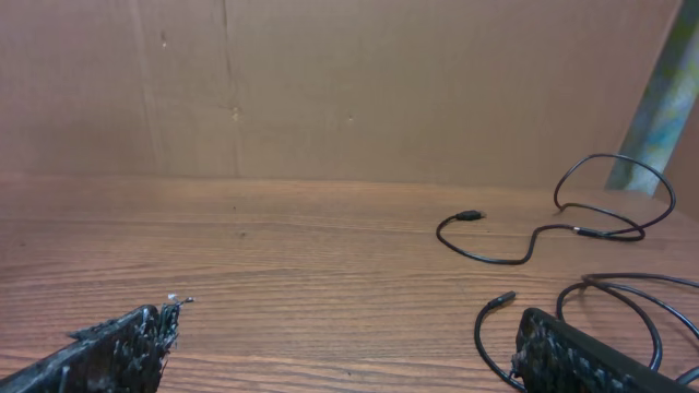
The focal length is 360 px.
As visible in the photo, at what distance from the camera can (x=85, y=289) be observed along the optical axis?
365mm

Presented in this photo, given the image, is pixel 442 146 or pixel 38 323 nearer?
pixel 38 323

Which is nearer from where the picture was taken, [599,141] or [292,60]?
[292,60]

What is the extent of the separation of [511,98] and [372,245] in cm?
34.1

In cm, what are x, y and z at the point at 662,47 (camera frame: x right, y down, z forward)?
(48.1, -22.4, 53.5)

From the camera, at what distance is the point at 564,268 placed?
41.9cm

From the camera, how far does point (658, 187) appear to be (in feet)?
1.98

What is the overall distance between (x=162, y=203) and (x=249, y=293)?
26.2cm

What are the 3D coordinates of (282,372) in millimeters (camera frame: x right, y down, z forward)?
(-52, 144, 285)

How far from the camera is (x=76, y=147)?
0.61 metres

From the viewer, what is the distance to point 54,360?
62 millimetres

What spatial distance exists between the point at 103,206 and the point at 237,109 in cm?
25.0

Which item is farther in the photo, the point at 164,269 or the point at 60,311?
the point at 164,269

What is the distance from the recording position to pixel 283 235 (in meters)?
0.47

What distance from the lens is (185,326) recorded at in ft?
1.06

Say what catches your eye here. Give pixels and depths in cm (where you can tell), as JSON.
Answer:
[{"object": "black cable", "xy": [536, 234]}, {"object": "brown cardboard wall", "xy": [329, 87], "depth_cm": 56.9}]

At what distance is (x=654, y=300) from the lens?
1.201ft

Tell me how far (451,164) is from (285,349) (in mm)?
434
